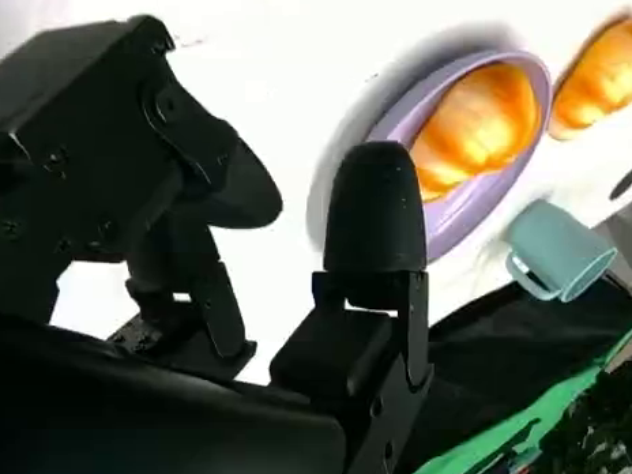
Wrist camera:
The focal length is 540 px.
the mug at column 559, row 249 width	0.112 meters
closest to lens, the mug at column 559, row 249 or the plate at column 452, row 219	The plate
